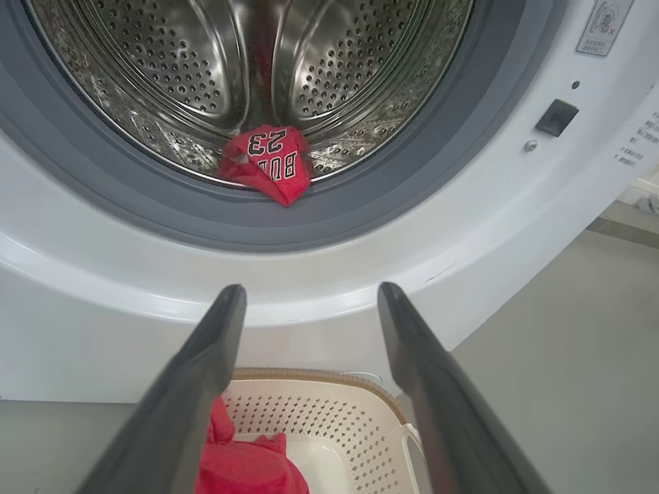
Measured from the camera, pixel (88,149) is 217 millimeters away.
Measured from the camera, pixel (367,193) is 284 millimeters away.
Measured from the camera, pixel (250,189) is 319 millimeters away.
Measured from the camera, pixel (155,215) is 245 millimeters away.
Measured from the camera, pixel (134,66) is 486 millimeters away.
Measured from the camera, pixel (140,282) is 285 millimeters away.
